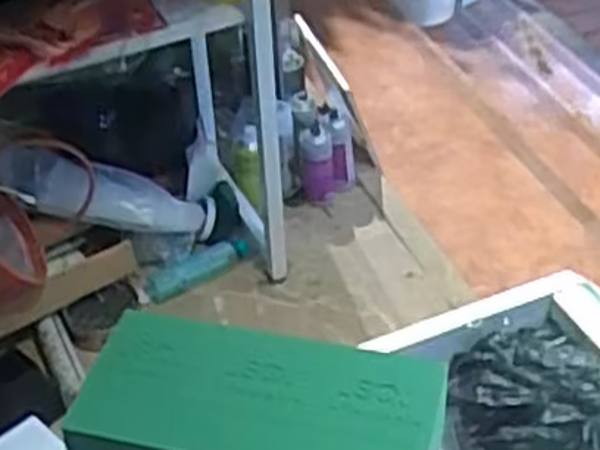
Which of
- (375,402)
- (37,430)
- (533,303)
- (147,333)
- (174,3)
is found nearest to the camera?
(375,402)

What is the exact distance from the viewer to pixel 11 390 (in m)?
1.702

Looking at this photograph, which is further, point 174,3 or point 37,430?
point 174,3

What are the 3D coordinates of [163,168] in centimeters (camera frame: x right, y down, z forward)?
(-27.7, -11.4, 203.6)

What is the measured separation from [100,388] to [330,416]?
14.9 centimetres

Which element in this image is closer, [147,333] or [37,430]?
[147,333]

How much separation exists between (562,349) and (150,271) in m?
1.272

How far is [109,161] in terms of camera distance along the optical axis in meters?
1.951

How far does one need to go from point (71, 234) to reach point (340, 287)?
53.3 cm

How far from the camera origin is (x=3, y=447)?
5.265ft

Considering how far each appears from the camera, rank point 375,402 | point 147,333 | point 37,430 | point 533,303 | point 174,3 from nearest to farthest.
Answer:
point 375,402
point 147,333
point 533,303
point 37,430
point 174,3

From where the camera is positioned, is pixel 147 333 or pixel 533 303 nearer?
pixel 147 333

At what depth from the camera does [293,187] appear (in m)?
2.215

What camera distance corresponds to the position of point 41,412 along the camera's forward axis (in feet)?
5.455

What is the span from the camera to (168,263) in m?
1.915

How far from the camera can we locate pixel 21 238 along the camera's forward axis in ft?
6.223

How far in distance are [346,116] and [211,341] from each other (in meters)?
1.425

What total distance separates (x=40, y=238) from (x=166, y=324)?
132.4 cm

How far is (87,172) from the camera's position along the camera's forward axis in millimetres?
1914

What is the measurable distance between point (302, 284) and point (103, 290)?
38.0 cm

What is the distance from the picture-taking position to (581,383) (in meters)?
0.727

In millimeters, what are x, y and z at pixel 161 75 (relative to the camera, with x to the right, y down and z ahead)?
(-292, -312, 2110)

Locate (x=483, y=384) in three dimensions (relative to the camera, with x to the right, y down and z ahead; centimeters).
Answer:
(13.3, 11.6, 72.2)
